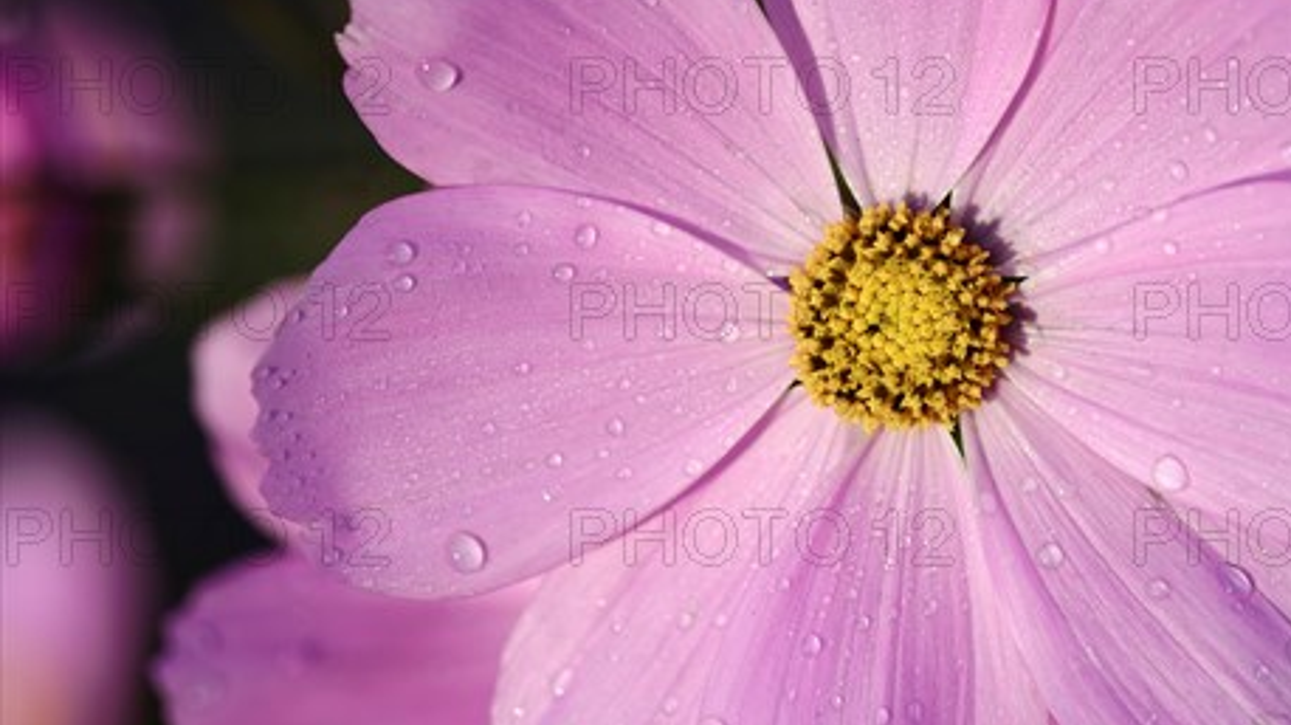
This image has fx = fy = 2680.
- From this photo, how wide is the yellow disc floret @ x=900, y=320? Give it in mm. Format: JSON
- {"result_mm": 14}
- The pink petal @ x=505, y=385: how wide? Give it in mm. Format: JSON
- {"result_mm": 24}
